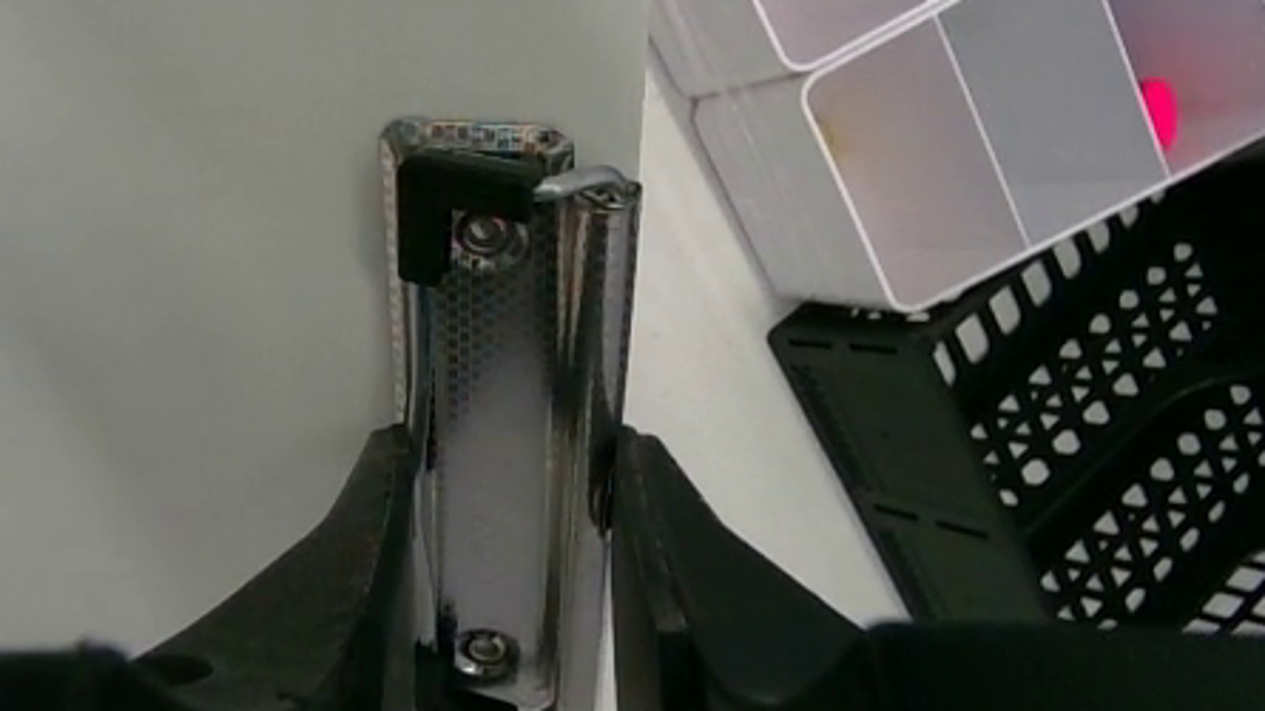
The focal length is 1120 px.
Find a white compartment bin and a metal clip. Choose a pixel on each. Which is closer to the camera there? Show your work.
White compartment bin: at (899, 217), depth ~ 43.9 cm
Metal clip: at (513, 246), depth ~ 12.6 cm
Compare the depths: 12.6 < 43.9
Answer: metal clip
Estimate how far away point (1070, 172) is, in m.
0.422
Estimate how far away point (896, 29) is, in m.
0.372
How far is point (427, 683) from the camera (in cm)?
16.0
